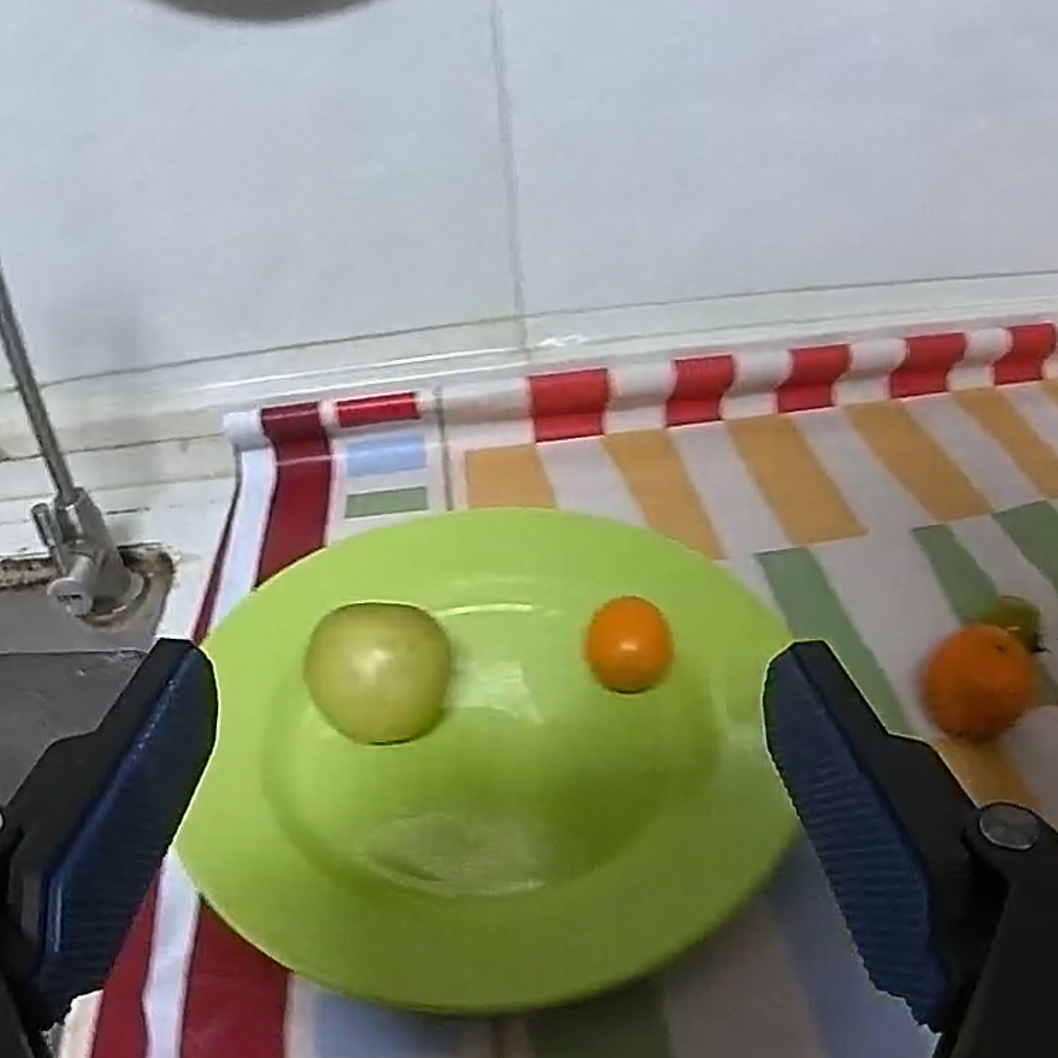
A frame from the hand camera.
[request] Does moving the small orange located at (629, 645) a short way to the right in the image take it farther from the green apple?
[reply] yes
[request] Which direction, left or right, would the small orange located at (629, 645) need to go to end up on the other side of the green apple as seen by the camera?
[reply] left
